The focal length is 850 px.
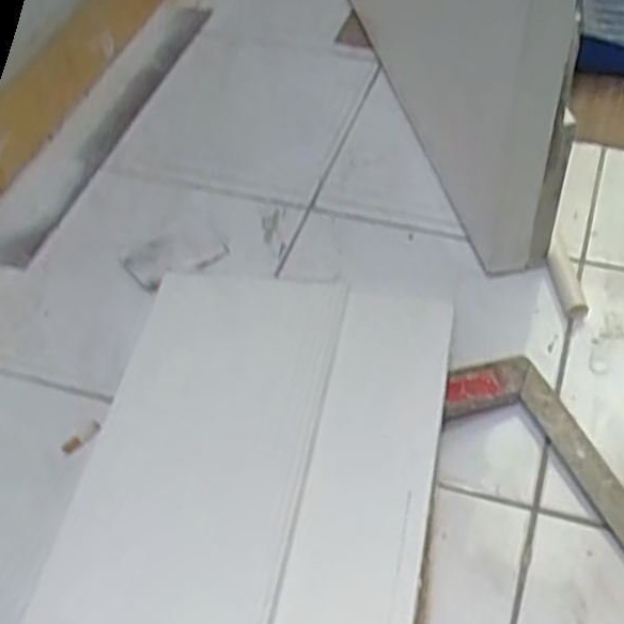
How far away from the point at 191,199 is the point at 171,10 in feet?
1.229

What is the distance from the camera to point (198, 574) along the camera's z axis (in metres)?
0.649

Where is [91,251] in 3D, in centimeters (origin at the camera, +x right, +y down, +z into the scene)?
(-22.8, -6.2, 89.0)

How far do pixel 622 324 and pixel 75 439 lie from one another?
51.3 cm

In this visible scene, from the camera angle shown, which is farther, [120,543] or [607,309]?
[607,309]

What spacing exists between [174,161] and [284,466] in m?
0.454

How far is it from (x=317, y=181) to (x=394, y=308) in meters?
0.254

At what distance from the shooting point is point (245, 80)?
1077 millimetres

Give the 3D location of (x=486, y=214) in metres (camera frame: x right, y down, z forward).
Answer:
(0.174, -0.097, 0.840)

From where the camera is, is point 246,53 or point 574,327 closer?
point 574,327

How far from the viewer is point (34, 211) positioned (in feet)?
3.081

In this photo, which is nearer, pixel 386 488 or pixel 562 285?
pixel 386 488

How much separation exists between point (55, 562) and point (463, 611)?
32.0 cm

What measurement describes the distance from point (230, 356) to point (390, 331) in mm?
136

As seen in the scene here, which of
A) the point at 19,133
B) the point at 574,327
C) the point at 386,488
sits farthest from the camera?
the point at 19,133

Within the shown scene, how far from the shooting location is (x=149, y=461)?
69.8 centimetres

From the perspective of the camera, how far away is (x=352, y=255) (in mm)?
883

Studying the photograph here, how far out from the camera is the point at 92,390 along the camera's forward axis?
77.5 centimetres

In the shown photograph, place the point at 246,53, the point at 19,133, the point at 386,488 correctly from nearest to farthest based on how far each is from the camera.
the point at 386,488
the point at 19,133
the point at 246,53

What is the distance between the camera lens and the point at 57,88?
40.73 inches

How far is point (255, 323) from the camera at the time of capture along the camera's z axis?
704 millimetres

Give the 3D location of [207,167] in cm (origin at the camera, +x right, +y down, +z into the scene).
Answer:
(-11.7, -16.2, 96.6)

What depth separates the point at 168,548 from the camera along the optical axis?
661mm
